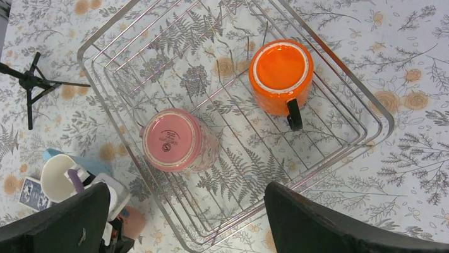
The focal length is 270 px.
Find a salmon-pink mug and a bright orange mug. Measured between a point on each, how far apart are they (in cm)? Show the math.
Salmon-pink mug: pixel (180, 145), depth: about 36.1 cm
Bright orange mug: pixel (281, 69), depth: about 35.9 cm
Difference across the image: about 16.6 cm
Depth difference = 36.1 - 35.9 = 0.2 cm
Straight-line distance = sqrt(difference across the image^2 + depth difference^2) = sqrt(16.6^2 + 0.2^2) = 16.6 cm
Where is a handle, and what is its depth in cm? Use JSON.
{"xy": [294, 117], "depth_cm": 37.1}
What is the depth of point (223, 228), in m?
0.47
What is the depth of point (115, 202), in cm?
30.5
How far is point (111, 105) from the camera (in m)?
0.57
